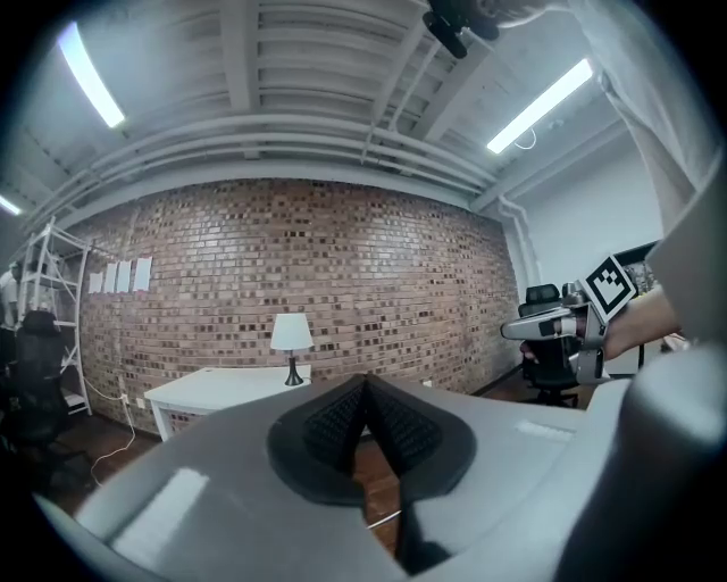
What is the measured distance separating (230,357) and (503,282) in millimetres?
3198

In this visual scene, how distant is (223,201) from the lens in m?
1.15

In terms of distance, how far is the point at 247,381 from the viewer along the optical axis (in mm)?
770

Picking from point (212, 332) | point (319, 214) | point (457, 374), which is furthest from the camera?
point (457, 374)

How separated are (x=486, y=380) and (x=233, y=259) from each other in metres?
2.84

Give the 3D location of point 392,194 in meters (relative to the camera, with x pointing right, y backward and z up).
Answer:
(0.326, -1.679, 1.030)

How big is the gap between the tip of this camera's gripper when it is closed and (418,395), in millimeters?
39

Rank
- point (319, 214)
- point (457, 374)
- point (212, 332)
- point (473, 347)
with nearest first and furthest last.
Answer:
point (212, 332) → point (319, 214) → point (457, 374) → point (473, 347)

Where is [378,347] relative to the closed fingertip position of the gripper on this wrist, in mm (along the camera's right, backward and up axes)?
(128, -1225, -401)

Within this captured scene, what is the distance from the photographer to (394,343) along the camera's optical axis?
138.1cm

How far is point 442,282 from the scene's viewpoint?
165.3 centimetres

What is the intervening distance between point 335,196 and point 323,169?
14.08 inches

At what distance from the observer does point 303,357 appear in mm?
1158

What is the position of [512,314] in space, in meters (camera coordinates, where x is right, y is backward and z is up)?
(2.194, -2.006, -0.341)

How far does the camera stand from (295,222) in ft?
4.33

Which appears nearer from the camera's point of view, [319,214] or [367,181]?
[319,214]

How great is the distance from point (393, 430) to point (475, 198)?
2.93 metres

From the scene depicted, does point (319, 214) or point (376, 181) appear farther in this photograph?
point (376, 181)

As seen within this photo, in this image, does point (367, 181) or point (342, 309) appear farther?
point (367, 181)

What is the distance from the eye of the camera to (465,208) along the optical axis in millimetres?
2053

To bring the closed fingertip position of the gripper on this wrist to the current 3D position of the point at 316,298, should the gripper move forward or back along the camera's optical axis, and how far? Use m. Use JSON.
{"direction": "forward", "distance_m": 1.152}

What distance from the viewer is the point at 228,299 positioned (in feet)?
3.50

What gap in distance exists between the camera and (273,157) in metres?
1.36

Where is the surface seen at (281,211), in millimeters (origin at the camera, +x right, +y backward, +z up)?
(-683, -1295, 668)

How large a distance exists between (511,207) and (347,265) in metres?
2.34

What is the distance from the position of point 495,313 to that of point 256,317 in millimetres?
2590

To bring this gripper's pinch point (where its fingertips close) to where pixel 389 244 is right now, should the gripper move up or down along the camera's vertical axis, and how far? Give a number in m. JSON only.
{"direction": "up", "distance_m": 0.478}
